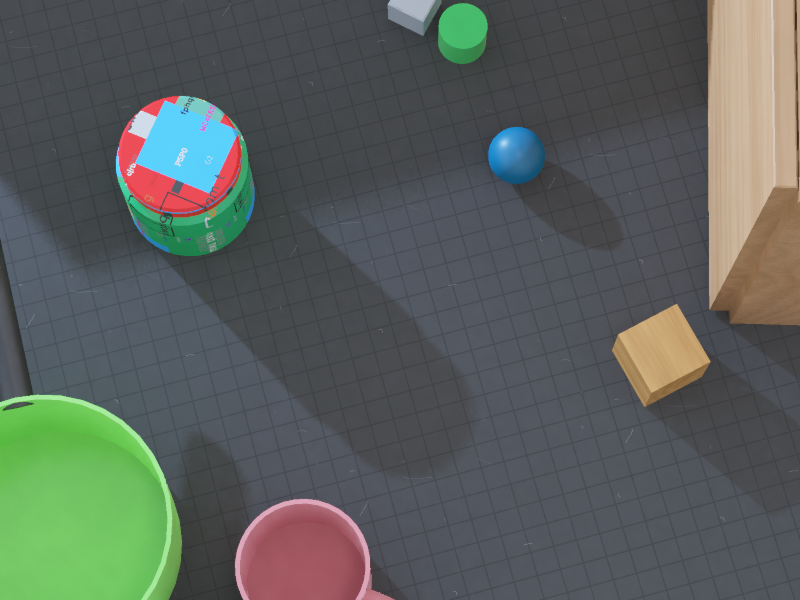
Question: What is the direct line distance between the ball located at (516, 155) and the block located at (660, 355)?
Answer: around 0.6 feet

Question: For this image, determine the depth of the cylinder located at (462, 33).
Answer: around 5.2 feet

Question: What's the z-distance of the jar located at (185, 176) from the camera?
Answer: around 4.9 feet

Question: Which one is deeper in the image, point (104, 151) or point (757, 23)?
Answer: point (104, 151)

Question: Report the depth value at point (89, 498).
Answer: around 5.0 feet

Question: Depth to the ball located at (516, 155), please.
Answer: around 5.1 feet

